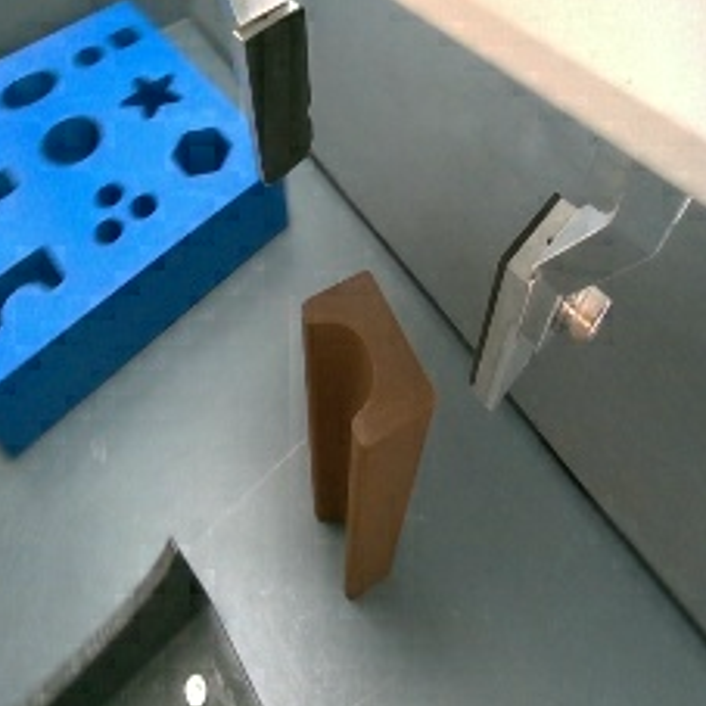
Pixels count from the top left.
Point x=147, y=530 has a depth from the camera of 287 millimeters.
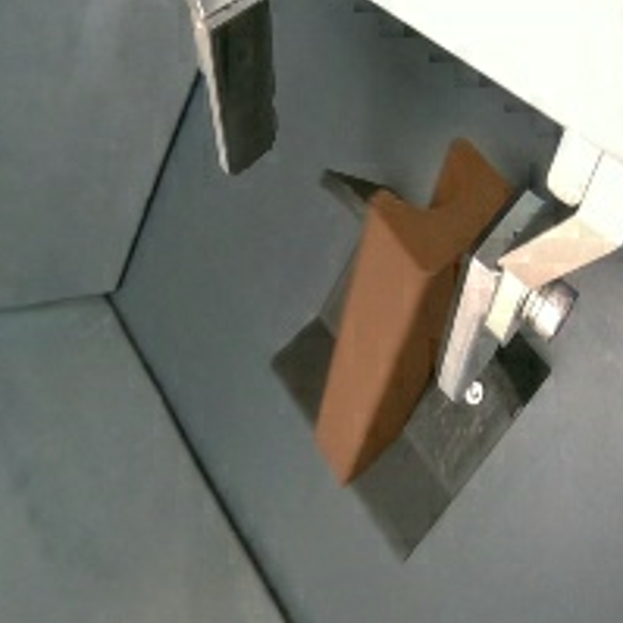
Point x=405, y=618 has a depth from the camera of 304 millimeters.
